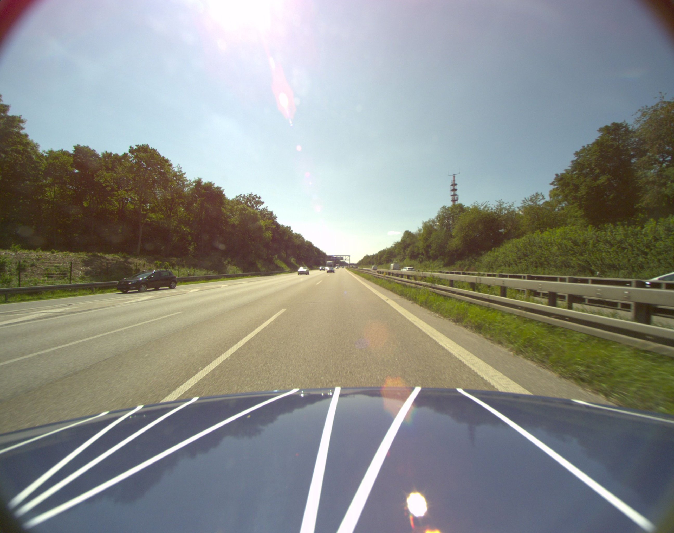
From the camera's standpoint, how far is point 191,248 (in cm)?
4793

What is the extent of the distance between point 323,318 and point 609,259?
31078mm

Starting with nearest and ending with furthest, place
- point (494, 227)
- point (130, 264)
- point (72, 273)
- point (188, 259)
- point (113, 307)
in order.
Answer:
point (113, 307), point (72, 273), point (130, 264), point (188, 259), point (494, 227)

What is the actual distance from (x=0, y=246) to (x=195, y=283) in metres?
21.6

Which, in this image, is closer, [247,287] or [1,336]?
[1,336]

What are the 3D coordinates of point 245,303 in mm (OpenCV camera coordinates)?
(-4373, 1594, 11090)

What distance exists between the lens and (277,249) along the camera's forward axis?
235 feet

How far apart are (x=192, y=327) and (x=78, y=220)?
4787cm

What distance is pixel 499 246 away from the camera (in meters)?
46.2

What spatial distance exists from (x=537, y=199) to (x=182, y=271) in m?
61.8

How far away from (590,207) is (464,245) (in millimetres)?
26372

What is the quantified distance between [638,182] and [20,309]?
2055 inches

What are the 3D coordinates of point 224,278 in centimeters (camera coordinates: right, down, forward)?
(-1573, 128, 3275)

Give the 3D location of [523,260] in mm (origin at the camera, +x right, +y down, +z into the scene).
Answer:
(26756, -1203, 34209)

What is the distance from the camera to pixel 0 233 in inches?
1021

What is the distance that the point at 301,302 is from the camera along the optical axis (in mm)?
11046

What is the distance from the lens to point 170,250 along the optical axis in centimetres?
4291

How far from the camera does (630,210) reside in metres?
26.7

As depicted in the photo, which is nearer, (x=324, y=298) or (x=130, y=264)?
(x=324, y=298)

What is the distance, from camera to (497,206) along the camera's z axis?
179 ft

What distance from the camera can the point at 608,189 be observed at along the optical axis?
25952mm

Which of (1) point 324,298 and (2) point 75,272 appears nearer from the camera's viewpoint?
(1) point 324,298

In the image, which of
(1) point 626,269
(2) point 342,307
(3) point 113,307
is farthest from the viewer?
(1) point 626,269
